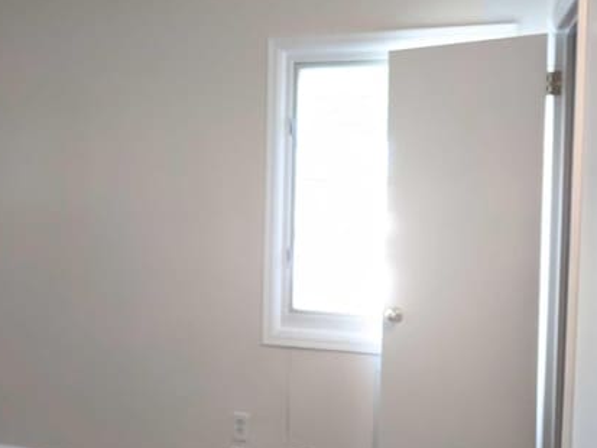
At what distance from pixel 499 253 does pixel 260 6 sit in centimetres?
146

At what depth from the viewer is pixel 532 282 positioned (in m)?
2.48

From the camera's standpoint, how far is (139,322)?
117 inches

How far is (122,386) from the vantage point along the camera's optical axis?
3.00 metres

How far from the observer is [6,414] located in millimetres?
3135

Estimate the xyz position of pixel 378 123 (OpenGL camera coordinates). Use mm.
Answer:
(341, 438, -2795)

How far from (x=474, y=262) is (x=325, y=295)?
0.69 m

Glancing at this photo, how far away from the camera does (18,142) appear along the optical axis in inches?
121

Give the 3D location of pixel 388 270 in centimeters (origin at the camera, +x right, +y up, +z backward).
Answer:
(36, -19, -263)

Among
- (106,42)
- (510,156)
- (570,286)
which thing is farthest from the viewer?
(106,42)

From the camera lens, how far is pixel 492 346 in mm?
2518

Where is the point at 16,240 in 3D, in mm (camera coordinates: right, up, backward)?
(-1438, -85, -3089)

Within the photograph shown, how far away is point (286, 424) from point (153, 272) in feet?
3.06

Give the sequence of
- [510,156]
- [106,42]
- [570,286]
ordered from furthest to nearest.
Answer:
1. [106,42]
2. [510,156]
3. [570,286]

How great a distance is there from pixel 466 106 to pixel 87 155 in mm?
1748

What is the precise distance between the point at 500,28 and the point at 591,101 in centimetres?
103

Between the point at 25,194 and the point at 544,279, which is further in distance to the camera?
the point at 25,194

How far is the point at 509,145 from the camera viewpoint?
2454 mm

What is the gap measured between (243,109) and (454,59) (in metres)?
0.92

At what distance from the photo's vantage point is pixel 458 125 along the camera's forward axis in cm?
251

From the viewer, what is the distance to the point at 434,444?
2599 millimetres

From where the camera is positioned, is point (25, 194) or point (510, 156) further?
point (25, 194)

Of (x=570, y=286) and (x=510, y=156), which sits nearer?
(x=570, y=286)
